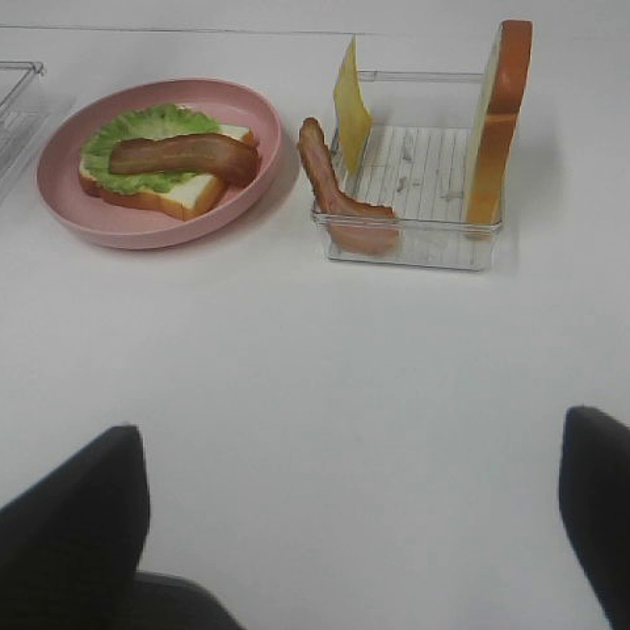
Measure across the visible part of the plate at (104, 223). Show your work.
Actual size: about 19.9 cm
Edge pixels: (41, 194), (280, 134)
Size in the image = sqrt((280 - 41)^2 + (194 - 134)^2) = 246 px
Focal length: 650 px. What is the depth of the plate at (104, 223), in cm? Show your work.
Distance = focal length * actual size / size in the image = 650 * 19.9 / 246 = 52.6 cm
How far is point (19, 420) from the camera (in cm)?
41.9
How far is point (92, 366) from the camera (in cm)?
44.2
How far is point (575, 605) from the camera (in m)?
0.325
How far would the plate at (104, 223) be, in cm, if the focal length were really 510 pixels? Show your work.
Distance = focal length * actual size / size in the image = 510 * 19.9 / 246 = 41.3 cm
